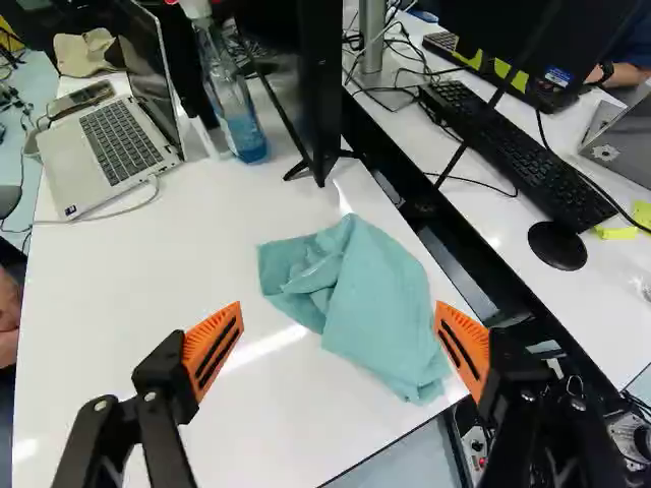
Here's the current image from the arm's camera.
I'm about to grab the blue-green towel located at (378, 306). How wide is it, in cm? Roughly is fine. 18 cm.
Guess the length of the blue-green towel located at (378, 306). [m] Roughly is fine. 0.29 m.
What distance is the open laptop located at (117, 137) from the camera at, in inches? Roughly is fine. 20 in.
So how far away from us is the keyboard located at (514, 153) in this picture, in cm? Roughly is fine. 45 cm.
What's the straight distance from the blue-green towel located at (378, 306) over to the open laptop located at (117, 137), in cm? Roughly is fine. 63 cm.
